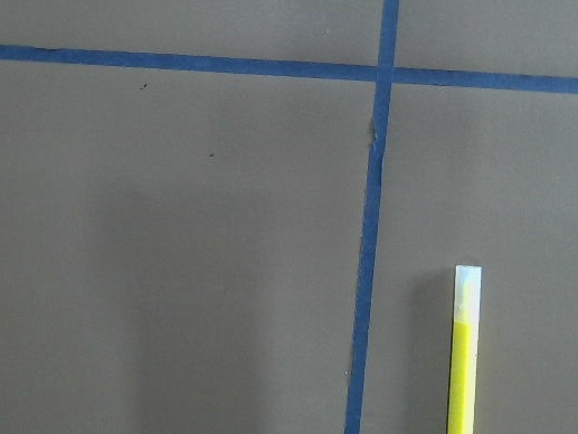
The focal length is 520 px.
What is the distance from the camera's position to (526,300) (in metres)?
0.34

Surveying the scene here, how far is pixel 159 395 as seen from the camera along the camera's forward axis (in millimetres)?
350

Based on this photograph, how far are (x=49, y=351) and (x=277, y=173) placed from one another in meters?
0.20

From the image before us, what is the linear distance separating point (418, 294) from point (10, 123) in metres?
0.30

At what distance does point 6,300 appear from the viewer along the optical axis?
355mm

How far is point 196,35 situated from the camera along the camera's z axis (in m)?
0.35

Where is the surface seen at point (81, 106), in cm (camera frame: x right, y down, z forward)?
(-14.1, -7.5, 35.1)

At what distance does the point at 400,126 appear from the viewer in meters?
0.34

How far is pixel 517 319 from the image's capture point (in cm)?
33.8

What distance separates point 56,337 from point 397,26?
0.31 m

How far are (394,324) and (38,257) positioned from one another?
0.25m

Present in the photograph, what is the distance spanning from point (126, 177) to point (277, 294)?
13.0 centimetres

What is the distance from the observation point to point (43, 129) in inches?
13.88

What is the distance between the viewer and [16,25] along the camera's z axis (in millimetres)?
353

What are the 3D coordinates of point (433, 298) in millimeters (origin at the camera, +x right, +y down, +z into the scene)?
(95, 53, 341)

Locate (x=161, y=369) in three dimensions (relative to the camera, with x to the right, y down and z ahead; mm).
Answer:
(-87, 105, 350)

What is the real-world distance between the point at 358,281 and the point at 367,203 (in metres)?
0.05

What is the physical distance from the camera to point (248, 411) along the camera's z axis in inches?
13.67
